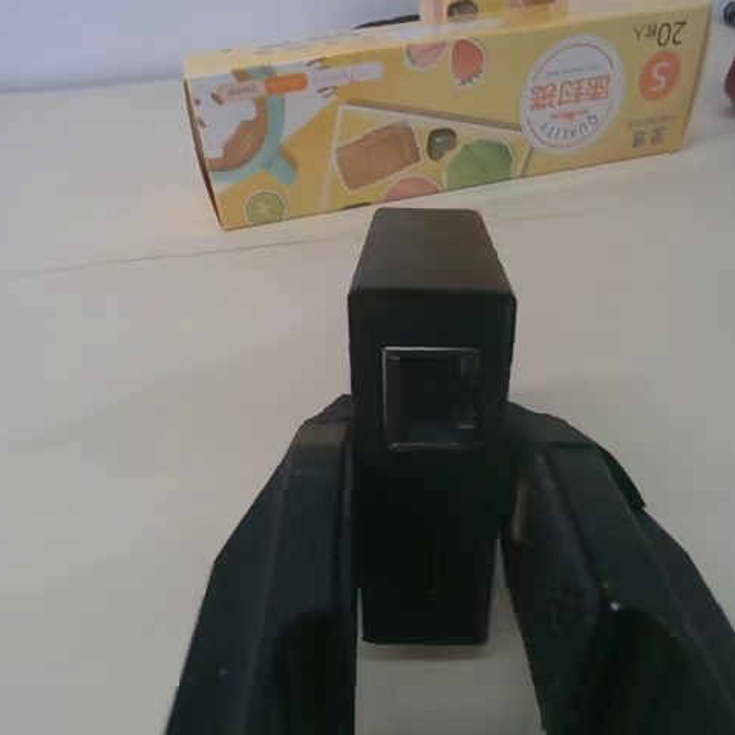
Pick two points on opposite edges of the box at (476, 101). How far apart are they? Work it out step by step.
Physical span ≈ 20.4 cm
Edge pixels: (197, 144), (699, 67)
Span in the image = sqrt((699 - 197)^2 + (144 - 67)^2) = 508 px
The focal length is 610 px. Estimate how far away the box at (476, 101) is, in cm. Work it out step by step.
Distance = focal length * physical span / span in the image = 610 * 20.4 / 508 = 24.5 cm
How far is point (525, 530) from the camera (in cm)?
7.6
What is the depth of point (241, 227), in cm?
24.0
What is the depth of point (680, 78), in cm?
24.7
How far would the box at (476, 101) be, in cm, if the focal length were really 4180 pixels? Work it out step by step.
Distance = focal length * physical span / span in the image = 4180 * 20.4 / 508 = 167.9 cm
